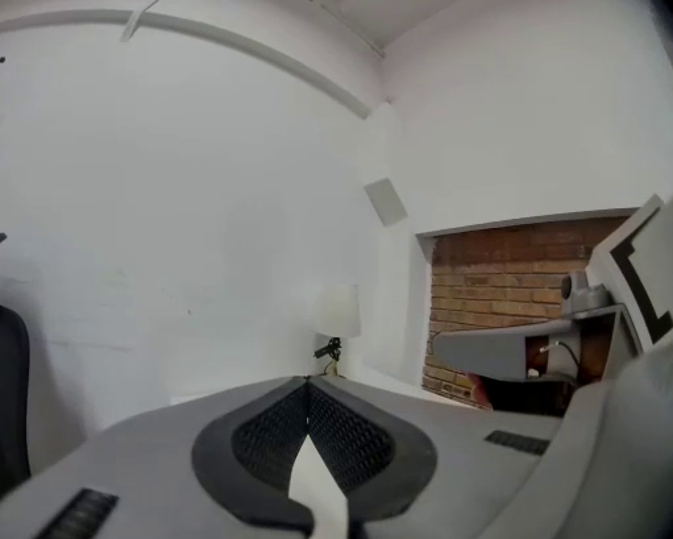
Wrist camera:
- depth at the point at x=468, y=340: 114 millimeters
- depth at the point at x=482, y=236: 890 millimeters
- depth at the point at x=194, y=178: 491 millimeters
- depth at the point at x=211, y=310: 512 millimeters
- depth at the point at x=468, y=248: 942 millimeters
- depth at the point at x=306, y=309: 731 millimeters
